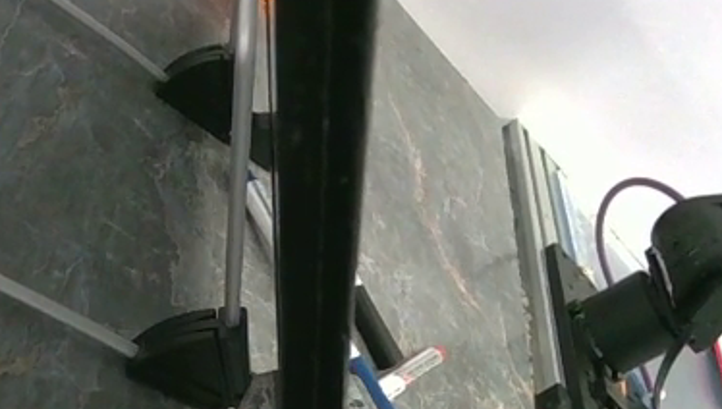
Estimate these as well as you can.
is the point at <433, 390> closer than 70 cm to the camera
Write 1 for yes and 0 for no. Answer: 1
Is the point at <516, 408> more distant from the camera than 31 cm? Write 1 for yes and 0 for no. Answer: 1
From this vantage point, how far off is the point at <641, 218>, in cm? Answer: 94 cm
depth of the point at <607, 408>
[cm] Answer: 57 cm
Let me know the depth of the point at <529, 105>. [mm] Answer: 870 mm
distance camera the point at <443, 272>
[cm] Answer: 51 cm
